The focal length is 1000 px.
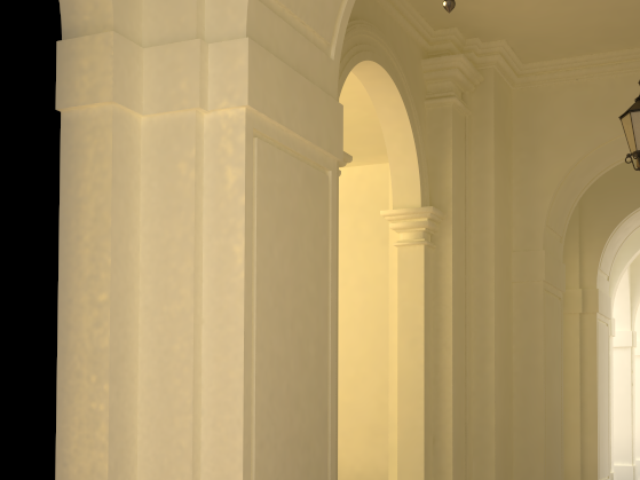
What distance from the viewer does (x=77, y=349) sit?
20.2ft

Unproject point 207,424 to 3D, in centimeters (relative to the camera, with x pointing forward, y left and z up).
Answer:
(614, 70, -114)

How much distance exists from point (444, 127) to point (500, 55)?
55.2 inches

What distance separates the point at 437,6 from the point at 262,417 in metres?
7.57

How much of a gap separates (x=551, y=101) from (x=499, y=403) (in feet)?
14.2

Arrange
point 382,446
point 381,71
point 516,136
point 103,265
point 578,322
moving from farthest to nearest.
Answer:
point 382,446 > point 578,322 > point 516,136 > point 381,71 > point 103,265

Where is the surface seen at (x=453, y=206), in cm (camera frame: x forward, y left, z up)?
(1290, -171, 41)

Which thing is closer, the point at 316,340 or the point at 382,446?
the point at 316,340

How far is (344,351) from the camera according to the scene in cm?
1995

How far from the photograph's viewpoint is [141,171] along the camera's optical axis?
6517 millimetres

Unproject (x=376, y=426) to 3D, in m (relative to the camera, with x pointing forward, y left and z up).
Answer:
(19.39, -1.10, -3.66)

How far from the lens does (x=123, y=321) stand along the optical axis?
6.20 metres

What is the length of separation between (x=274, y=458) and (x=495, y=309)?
7340 mm

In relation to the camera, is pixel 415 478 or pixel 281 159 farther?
pixel 415 478

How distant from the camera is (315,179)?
7.25m

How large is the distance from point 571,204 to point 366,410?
649 cm

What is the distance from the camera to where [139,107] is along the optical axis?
6.50m

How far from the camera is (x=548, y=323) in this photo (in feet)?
46.7

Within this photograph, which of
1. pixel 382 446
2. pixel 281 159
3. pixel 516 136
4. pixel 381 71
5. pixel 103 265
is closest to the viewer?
pixel 103 265

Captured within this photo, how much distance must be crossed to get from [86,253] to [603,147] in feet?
31.9

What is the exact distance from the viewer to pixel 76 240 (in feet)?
20.6

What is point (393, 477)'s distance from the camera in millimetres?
12560

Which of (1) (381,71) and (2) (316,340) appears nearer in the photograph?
(2) (316,340)
